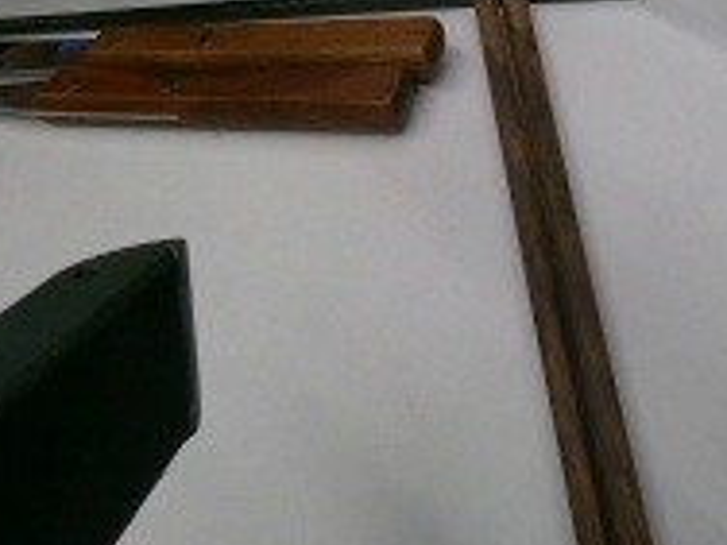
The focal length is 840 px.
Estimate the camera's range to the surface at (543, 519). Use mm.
About 137 mm
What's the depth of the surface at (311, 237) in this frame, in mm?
About 188 mm
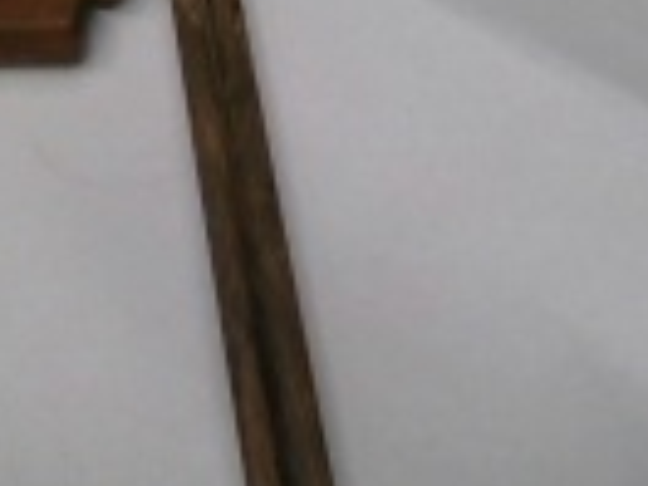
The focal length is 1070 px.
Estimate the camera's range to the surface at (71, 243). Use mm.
About 176 mm
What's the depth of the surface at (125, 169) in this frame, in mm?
About 186 mm
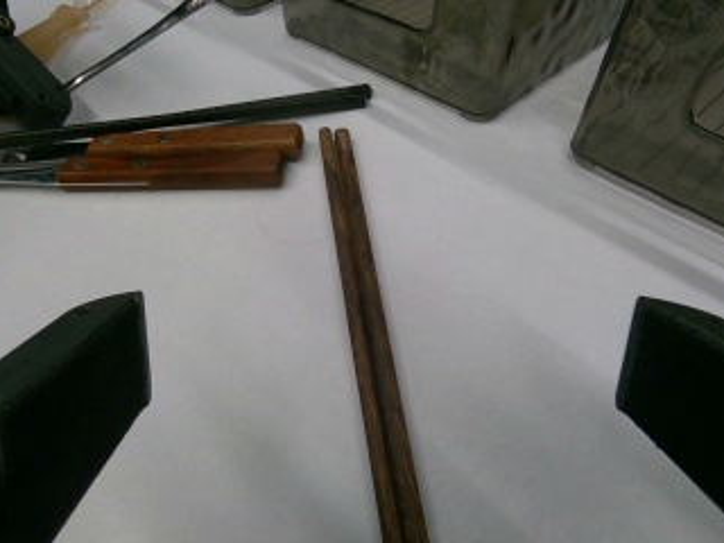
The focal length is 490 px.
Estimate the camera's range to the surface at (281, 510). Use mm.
About 127 mm
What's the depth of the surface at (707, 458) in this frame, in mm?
About 79 mm
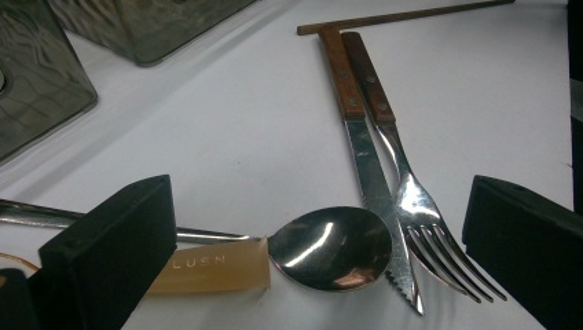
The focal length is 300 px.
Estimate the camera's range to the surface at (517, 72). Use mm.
About 236 mm
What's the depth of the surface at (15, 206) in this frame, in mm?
About 135 mm
